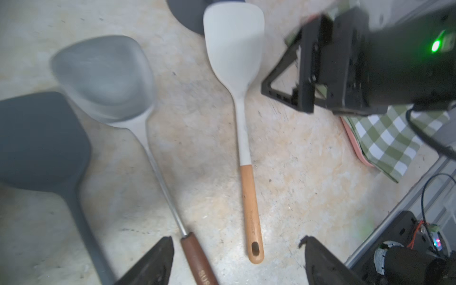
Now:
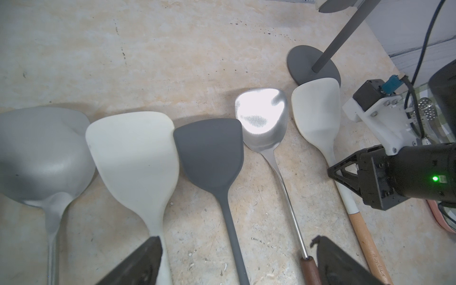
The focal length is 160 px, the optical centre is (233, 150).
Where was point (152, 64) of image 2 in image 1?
out of view
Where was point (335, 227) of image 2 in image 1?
[231, 192]
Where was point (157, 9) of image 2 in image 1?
out of view
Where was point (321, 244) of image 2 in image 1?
on the gripper
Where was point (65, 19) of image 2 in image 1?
out of view
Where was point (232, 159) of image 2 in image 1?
[66, 148]
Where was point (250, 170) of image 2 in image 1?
[115, 153]
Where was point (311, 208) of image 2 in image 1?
[200, 178]
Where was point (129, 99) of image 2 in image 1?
out of view
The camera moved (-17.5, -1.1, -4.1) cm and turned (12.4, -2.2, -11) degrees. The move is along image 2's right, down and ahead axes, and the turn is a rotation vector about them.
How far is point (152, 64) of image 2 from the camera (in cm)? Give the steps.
Match in image 1: out of view, so can't triangulate
Depth ≈ 26.9 cm
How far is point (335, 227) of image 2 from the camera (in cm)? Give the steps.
Match in image 1: (231, 192)
Lens distortion: small, but non-square pixels can throw off triangulation
Depth ≈ 25.9 cm
